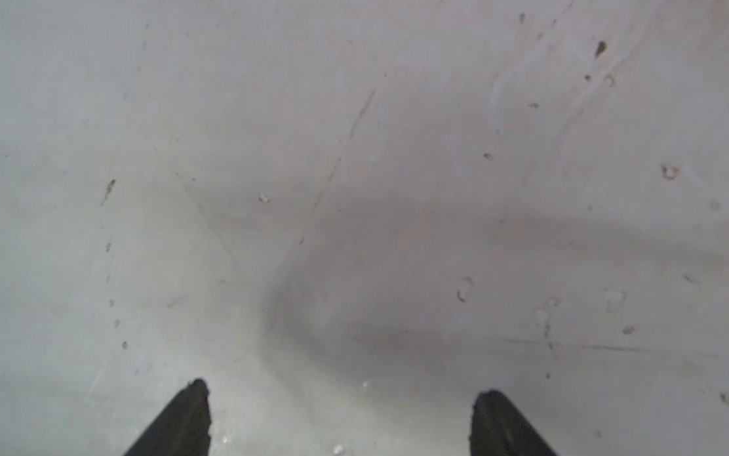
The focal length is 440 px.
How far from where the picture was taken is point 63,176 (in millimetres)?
119

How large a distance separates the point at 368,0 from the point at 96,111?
79 mm

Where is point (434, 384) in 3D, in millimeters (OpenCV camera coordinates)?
(17, 36, 118)

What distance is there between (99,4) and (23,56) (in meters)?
0.03

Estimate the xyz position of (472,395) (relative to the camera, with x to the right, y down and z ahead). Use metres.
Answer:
(0.026, 0.038, 0.117)

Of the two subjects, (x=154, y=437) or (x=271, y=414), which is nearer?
(x=154, y=437)

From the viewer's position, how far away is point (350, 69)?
0.11m

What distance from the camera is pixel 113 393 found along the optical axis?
125 mm

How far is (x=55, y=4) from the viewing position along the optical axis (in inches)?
4.48

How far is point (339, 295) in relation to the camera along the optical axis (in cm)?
11.7

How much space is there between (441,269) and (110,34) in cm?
10.7

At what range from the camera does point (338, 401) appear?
0.12m

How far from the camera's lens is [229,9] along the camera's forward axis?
110 mm

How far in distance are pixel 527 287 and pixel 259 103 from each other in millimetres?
81

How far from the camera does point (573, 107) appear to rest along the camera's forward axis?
0.11 meters

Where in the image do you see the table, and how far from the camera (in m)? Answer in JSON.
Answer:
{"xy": [341, 50], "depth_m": 0.109}
